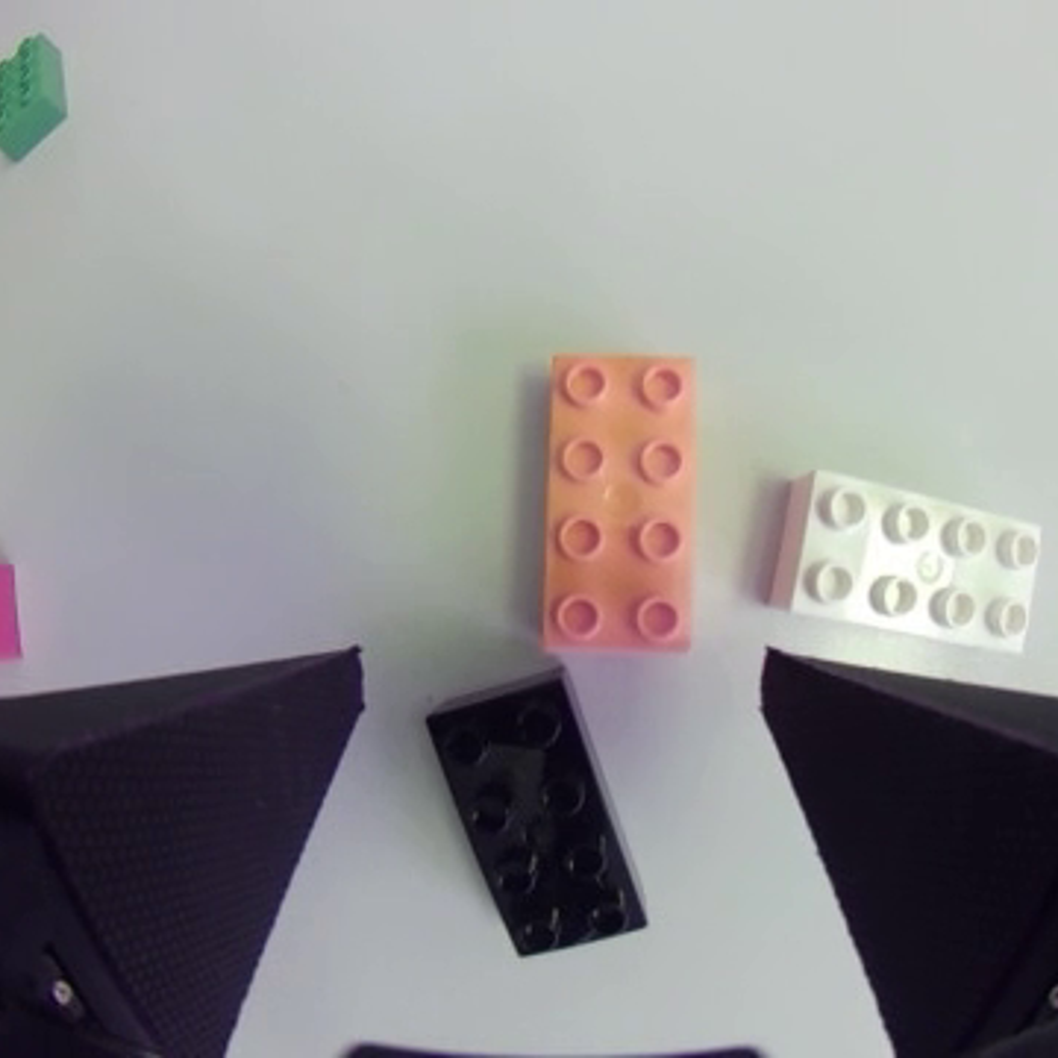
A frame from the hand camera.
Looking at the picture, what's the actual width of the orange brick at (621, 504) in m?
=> 0.031
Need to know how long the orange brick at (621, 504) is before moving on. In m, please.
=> 0.062
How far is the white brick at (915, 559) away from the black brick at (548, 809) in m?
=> 0.096
